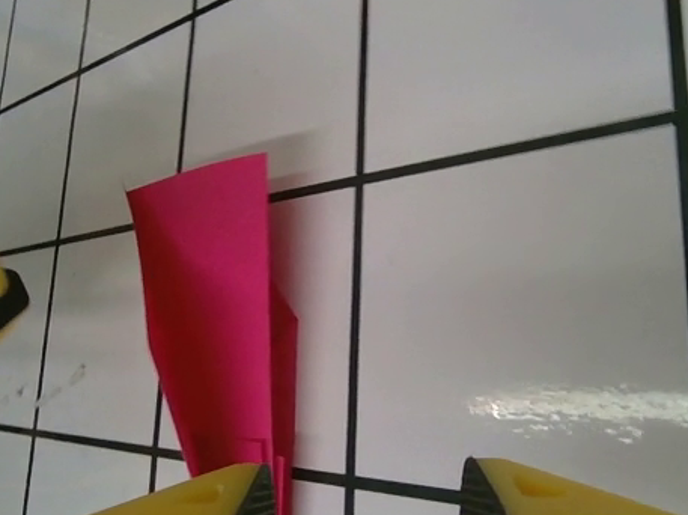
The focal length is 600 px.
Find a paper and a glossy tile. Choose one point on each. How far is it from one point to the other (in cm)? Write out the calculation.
Paper: at (223, 330), depth ≈ 21.5 cm
Glossy tile: at (473, 70), depth ≈ 18.8 cm
Gap in the image plane ≈ 12.0 cm
Depth gap = 21.5 - 18.8 = 2.7 cm
Distance = sqrt(gap in the image plane^2 + depth gap^2) = sqrt(12.0^2 + 2.7^2) = 12.3 cm
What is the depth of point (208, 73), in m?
0.268
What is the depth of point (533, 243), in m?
0.167
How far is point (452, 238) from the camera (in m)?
0.182
